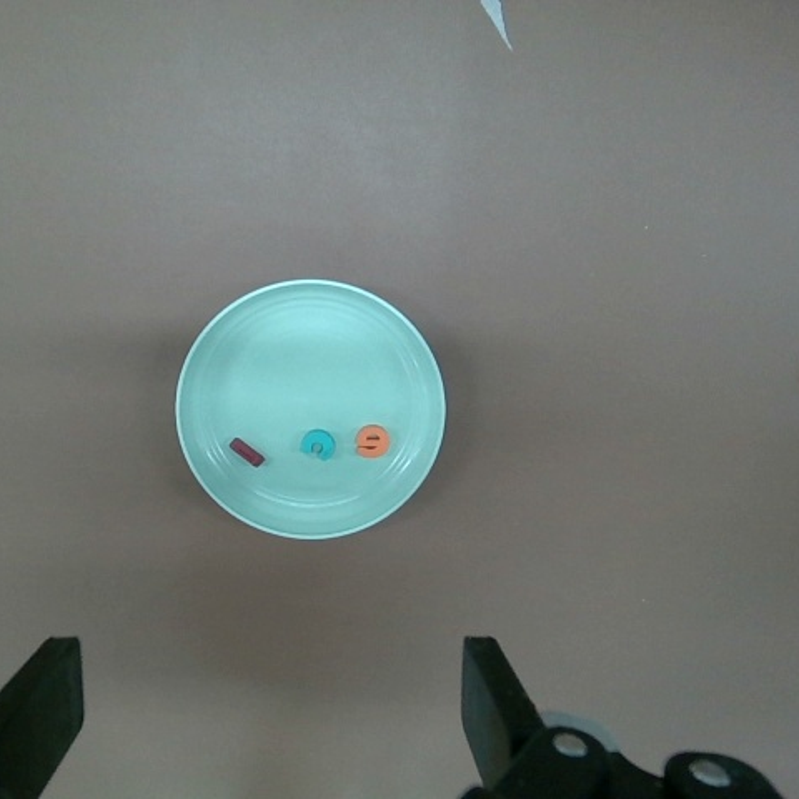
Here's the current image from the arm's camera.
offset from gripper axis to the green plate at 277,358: 1.8 cm to the left; 7.0 cm up.
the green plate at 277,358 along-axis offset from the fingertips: 32.7 cm.
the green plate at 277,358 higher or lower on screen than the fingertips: Higher.
